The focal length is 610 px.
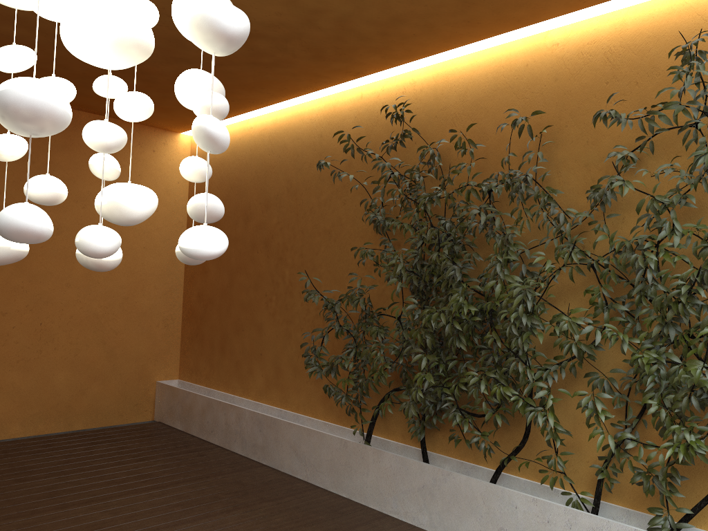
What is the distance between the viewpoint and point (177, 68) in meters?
4.50

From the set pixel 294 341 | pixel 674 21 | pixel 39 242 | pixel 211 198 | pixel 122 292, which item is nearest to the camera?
pixel 39 242

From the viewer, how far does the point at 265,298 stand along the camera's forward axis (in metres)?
5.44

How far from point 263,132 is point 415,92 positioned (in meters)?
1.82

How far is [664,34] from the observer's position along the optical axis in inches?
122

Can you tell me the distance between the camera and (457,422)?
11.3 feet

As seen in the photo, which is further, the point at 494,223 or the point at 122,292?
the point at 122,292

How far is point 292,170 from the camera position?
526 centimetres

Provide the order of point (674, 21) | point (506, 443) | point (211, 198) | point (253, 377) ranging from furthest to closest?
1. point (253, 377)
2. point (506, 443)
3. point (674, 21)
4. point (211, 198)

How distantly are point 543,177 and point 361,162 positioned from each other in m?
1.76

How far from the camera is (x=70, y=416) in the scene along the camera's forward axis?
226 inches

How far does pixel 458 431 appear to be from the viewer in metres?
3.87

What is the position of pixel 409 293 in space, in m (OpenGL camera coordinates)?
(0.38, -0.19, -4.23)

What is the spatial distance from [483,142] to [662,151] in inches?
42.8

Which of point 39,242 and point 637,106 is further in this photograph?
point 637,106

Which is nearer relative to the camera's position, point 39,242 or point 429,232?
point 39,242

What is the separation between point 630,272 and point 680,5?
137 centimetres

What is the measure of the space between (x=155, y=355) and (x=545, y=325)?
425 centimetres

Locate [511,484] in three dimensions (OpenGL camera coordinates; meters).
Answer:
(0.91, -1.27, -3.56)

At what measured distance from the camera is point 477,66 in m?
3.92

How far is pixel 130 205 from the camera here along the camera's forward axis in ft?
4.04

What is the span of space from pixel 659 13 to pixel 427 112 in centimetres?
153

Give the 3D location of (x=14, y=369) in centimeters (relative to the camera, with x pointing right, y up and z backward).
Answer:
(-298, -92, -540)
